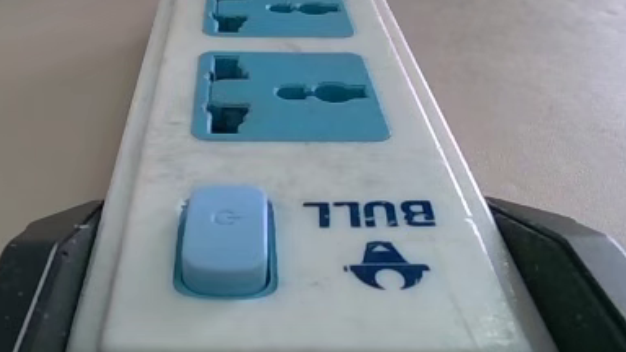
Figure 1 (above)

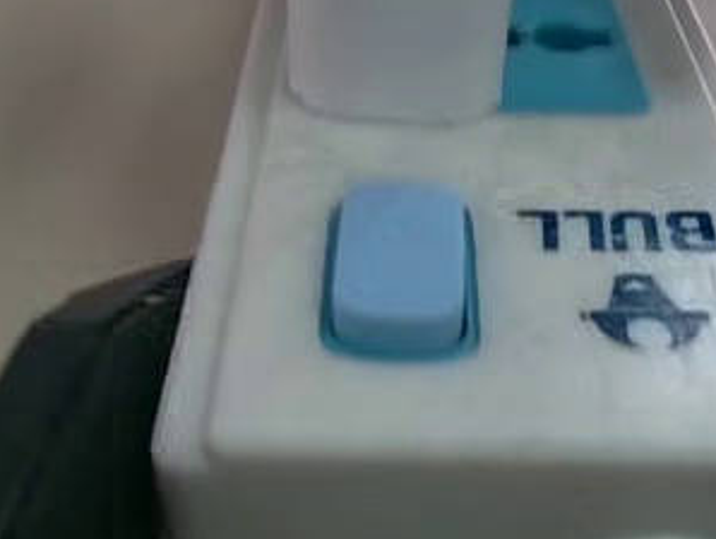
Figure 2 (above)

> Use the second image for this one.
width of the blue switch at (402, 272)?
1.3 cm
